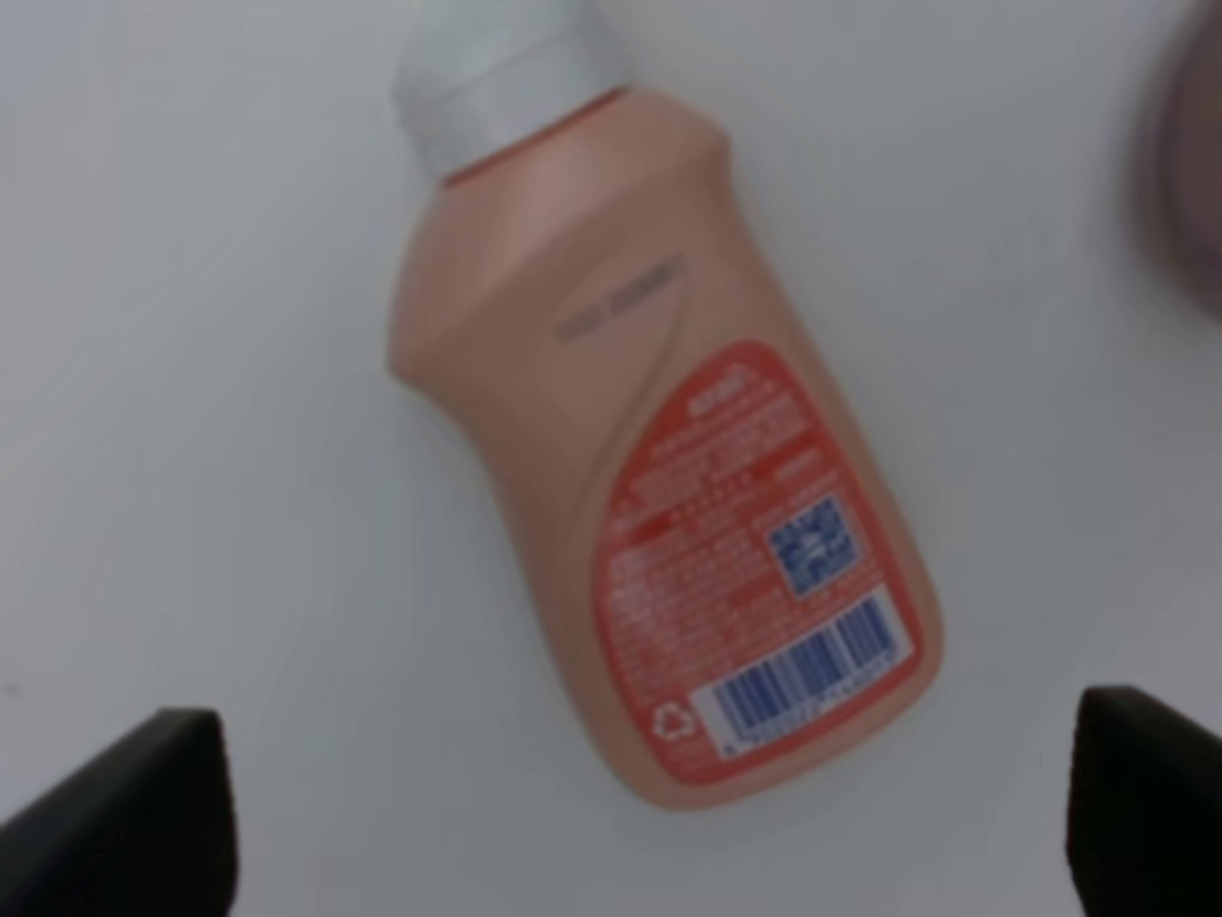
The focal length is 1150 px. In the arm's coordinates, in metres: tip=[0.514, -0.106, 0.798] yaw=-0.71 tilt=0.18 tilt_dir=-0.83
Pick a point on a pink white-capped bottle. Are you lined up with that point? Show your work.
Pink white-capped bottle: pixel (667, 514)
Where the gripper would land: (593, 591)
Offset right in the picture ≈ 0.010 m
Offset up in the picture ≈ 0.011 m
Picture right, in the arm's axes = (cos(yaw), sin(yaw)) = (cos(-0.71), sin(-0.71)) = (0.758, -0.652)
Picture up, in the arm's axes = (-sin(yaw), cos(yaw)) = (0.652, 0.758)
Move = offset right · picture right + offset up · picture up = 0.010 · (0.758, -0.652) + 0.011 · (0.652, 0.758) = (0.015, 0.002) m
Goal = tip + move = (0.514, -0.106) + (0.015, 0.002) = (0.529, -0.104) m
Length of the move = √(0.015² + 0.002²) = 0.015 m
Lined up (within 0.02 m)? 0.015 < 0.02, so yes
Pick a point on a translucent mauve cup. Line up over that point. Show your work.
Translucent mauve cup: pixel (1192, 174)
Where the gripper would land: (593, 591)
Offset right in the picture ≈ 0.099 m
Offset up in the picture ≈ 0.046 m
Picture right, in the arm's axes = (cos(yaw), sin(yaw)) = (cos(-0.71), sin(-0.71)) = (0.758, -0.652)
Picture up, in the arm's axes = (-sin(yaw), cos(yaw)) = (0.652, 0.758)
Move = offset right · picture right + offset up · picture up = 0.099 · (0.758, -0.652) + 0.046 · (0.652, 0.758) = (0.105, -0.030) m
Goal = tip + move = (0.514, -0.106) + (0.105, -0.030) = (0.619, -0.136) m
Length of the move = √(0.105² + (-0.030)²) = 0.109 m
Lined up to begin with (within 0.02 m)? 0.109 ≥ 0.02, so no
